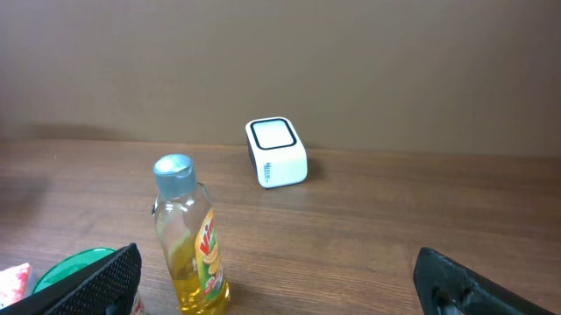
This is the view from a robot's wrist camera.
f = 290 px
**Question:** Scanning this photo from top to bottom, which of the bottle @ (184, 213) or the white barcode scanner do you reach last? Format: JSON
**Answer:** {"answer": "the bottle"}

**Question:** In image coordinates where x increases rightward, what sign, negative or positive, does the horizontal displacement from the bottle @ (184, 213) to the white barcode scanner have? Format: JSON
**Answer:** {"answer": "positive"}

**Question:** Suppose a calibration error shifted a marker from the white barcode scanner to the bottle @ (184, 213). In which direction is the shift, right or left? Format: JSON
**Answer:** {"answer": "left"}

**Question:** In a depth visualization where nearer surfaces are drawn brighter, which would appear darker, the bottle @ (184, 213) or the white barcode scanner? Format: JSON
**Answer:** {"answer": "the white barcode scanner"}

